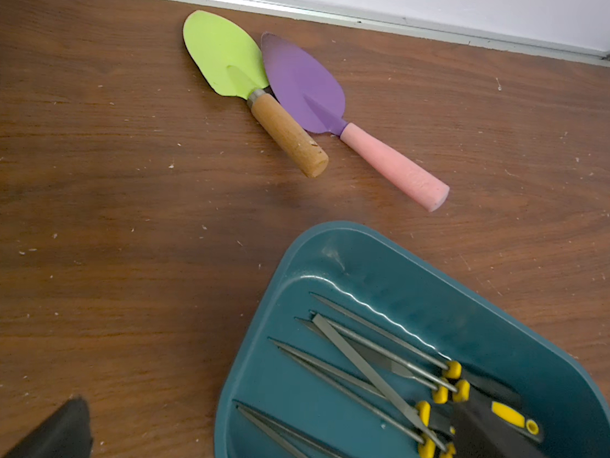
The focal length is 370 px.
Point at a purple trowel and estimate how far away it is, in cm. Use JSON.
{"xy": [311, 94], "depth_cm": 35.3}
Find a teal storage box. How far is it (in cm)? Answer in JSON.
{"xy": [340, 261], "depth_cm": 26.5}
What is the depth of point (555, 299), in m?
0.36
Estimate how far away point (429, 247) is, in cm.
33.2
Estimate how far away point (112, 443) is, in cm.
21.1
